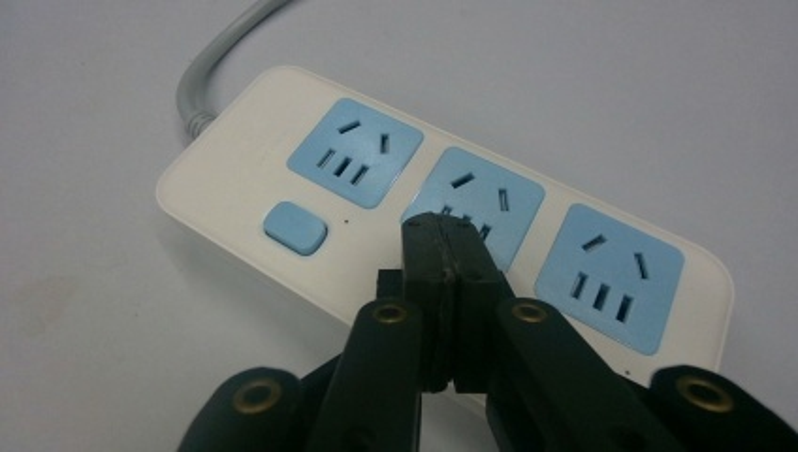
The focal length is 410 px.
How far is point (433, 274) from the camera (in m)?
0.077
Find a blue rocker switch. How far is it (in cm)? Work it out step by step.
Pixel: (294, 228)
Opposite edges: (284, 246), (305, 210)
Apparent span = √((305 - 284)² + (246 - 210)²) = 42 px
Physical span ≈ 1.2 cm
Distance = focal length · physical span / apparent span = 410 · 1.2 / 42 = 11.7 cm
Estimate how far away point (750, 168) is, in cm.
16.3
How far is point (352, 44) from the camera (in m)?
0.197
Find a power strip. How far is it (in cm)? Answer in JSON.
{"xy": [437, 194], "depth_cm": 12.5}
